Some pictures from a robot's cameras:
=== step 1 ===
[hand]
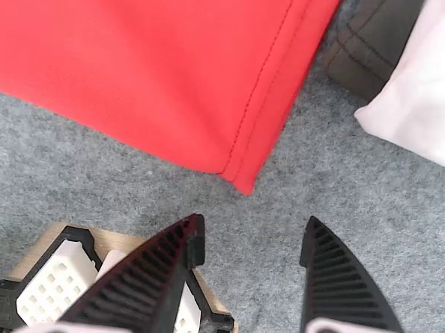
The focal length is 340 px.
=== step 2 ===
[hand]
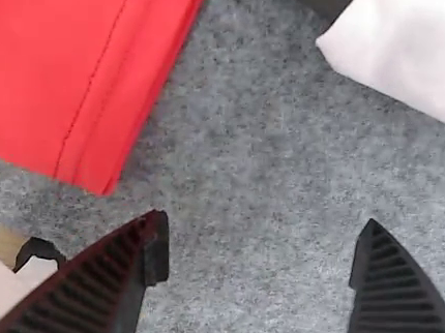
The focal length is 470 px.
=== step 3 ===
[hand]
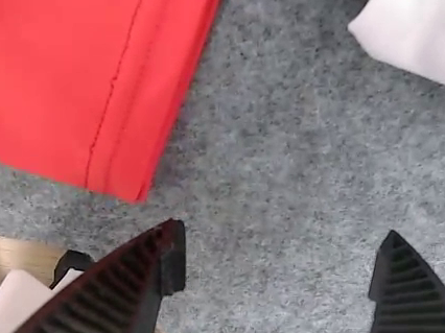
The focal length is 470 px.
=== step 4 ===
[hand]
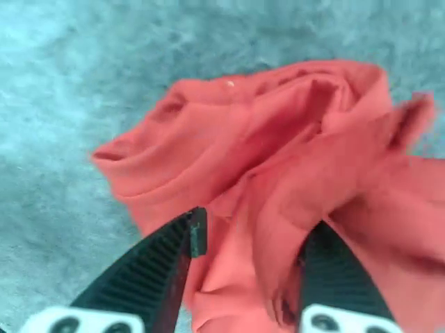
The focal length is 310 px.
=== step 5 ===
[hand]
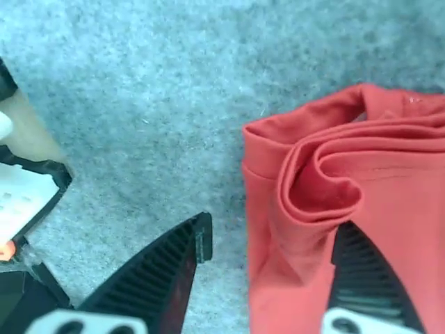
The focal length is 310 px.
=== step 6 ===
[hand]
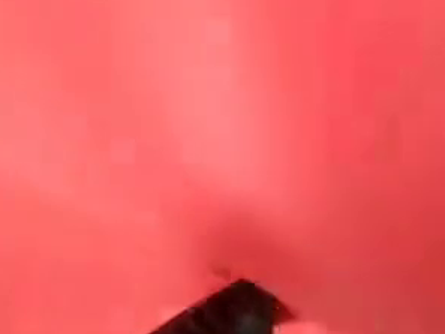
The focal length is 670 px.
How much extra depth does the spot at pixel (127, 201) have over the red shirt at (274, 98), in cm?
approx. 2.4 cm
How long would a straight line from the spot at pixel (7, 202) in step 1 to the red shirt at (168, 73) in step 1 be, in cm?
approx. 12.2 cm
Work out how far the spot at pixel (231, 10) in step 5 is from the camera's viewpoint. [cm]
approx. 11.6 cm
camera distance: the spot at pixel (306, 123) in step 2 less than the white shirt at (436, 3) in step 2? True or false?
false
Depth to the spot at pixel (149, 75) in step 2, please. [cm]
approx. 15.0 cm
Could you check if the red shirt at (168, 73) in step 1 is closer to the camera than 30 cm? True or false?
true
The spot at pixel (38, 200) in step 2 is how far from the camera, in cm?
approx. 17.3 cm
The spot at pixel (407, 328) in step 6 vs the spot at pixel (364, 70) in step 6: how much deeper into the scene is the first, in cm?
approx. 4.2 cm
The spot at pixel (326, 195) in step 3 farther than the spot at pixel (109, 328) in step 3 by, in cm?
approx. 7.3 cm
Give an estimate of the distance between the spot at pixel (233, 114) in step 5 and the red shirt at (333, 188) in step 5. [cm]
approx. 5.3 cm
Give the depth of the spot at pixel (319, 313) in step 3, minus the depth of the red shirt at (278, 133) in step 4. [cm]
6.9 cm
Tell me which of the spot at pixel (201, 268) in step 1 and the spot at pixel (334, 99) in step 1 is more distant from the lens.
the spot at pixel (201, 268) in step 1
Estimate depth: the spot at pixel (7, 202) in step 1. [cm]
approx. 19.1 cm
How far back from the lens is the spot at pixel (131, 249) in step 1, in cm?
approx. 20.6 cm
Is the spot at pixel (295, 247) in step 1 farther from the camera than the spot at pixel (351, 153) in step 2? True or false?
true
